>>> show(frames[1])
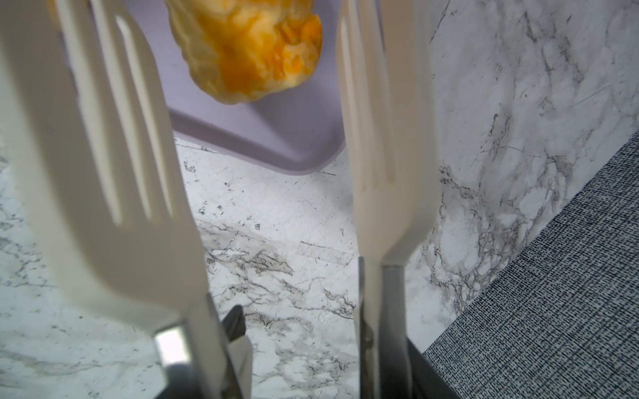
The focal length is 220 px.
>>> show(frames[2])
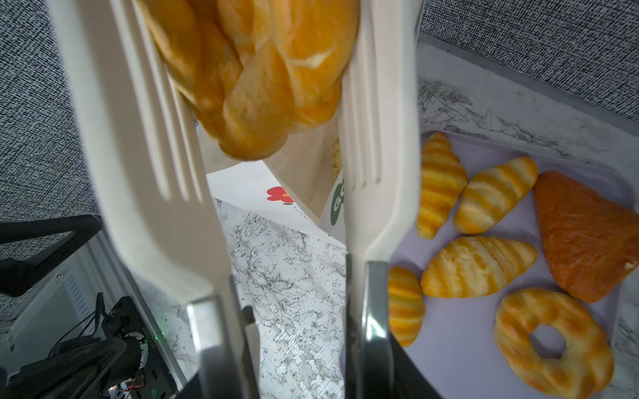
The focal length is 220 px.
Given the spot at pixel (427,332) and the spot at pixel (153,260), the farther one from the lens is the spot at pixel (427,332).
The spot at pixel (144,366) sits 0.39 m from the camera.
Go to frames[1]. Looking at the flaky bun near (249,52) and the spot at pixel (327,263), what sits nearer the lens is the flaky bun near (249,52).
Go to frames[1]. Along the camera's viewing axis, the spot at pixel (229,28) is 0.08 m out.
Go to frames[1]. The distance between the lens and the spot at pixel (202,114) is 0.12 m.
